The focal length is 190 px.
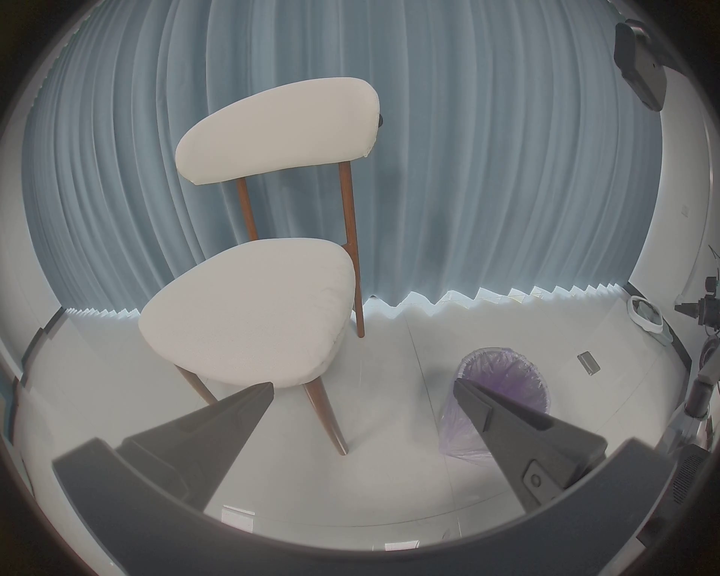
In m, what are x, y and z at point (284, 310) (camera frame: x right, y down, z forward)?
(-0.097, 0.027, 0.239)

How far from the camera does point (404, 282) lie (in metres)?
0.82

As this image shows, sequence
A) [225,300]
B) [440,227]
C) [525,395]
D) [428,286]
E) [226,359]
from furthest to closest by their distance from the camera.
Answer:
1. [428,286]
2. [440,227]
3. [525,395]
4. [225,300]
5. [226,359]

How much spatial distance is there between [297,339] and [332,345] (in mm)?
39

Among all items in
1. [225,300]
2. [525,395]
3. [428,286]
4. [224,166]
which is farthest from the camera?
[428,286]

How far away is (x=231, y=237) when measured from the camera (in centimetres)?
62.1

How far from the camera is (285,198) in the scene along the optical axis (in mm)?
554

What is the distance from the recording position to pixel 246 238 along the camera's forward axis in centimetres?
60.7

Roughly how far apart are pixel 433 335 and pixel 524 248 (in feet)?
1.90

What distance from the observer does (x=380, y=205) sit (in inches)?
24.90

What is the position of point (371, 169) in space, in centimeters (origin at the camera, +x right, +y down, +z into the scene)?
(3.5, -38.9, 56.8)

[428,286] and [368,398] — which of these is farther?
[428,286]

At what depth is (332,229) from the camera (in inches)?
25.06

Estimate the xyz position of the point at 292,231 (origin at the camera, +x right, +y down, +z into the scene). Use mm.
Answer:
(-222, -189, 604)

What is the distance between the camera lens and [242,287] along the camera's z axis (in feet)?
0.95

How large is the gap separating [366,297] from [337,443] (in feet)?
2.02

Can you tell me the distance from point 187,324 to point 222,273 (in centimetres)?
13.8

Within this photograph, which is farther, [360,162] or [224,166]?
[360,162]

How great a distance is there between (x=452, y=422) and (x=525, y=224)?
32.82 inches

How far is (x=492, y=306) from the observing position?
88.7cm

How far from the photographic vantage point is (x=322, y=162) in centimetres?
37.7

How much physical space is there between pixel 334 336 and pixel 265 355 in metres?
0.08

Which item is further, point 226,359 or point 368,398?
point 368,398
